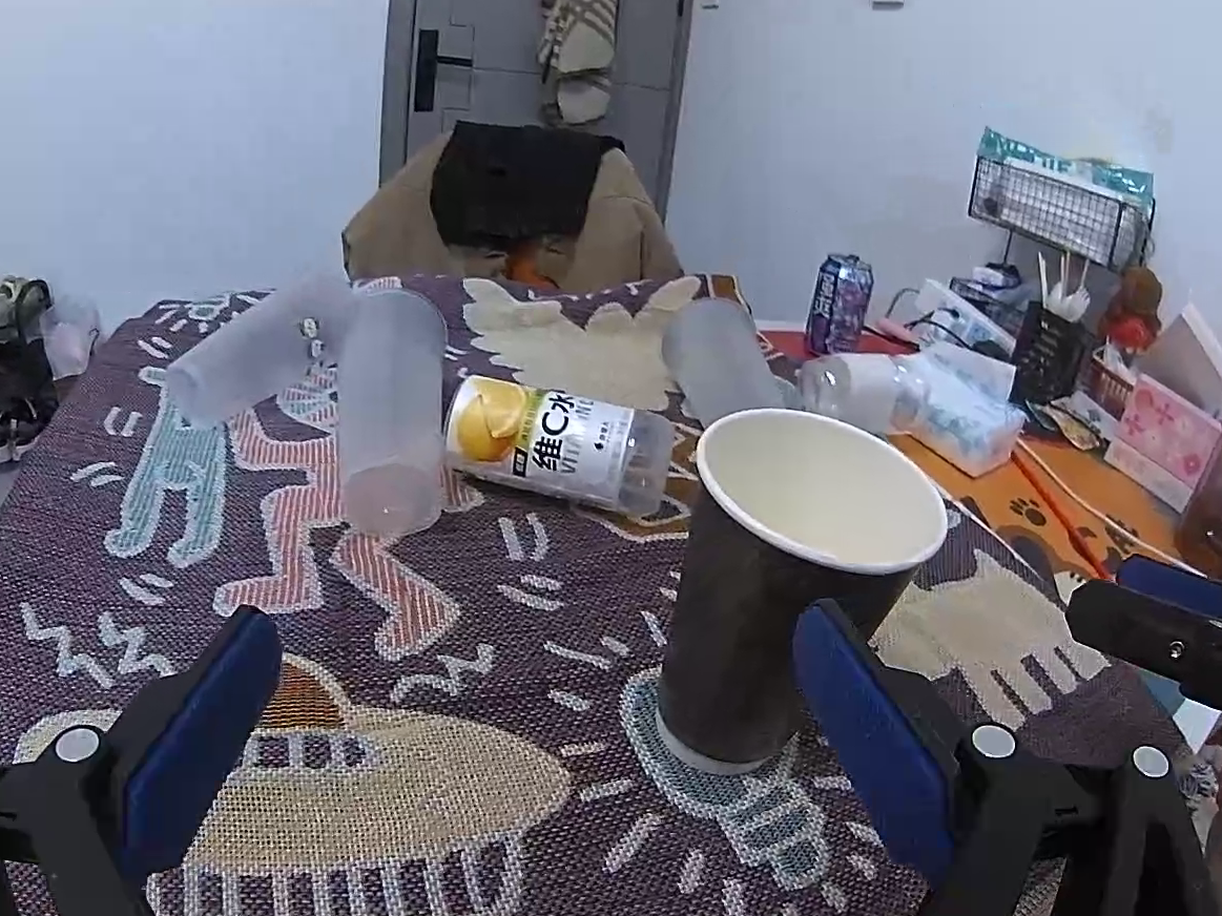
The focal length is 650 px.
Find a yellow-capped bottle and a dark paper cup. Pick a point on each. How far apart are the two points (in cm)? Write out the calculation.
Yellow-capped bottle: pixel (556, 444), depth ≈ 36.5 cm
Dark paper cup: pixel (775, 596), depth ≈ 17.5 cm
Offset in the image plane ≈ 7.0 cm
Depth offset = 36.5 − 17.5 = 19.0 cm
Total distance = √(offset in the image plane² + depth offset²) = √(7.0² + 19.0²) = 20.2 cm
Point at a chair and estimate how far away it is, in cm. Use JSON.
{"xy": [522, 206], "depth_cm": 106.5}
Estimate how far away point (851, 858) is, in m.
0.20
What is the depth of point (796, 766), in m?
0.24
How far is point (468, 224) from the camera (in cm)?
109.7
